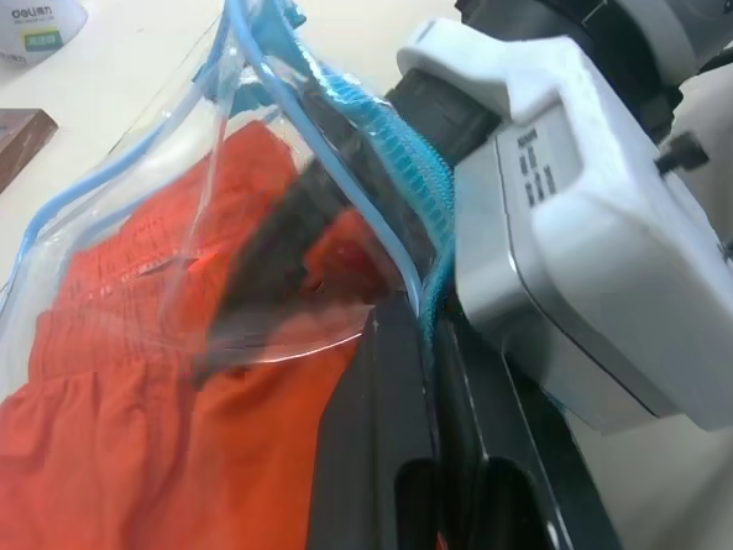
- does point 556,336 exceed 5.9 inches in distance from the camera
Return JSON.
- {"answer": false}
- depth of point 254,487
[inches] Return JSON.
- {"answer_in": 5.4}
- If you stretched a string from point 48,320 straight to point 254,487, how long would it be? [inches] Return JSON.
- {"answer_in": 3.5}
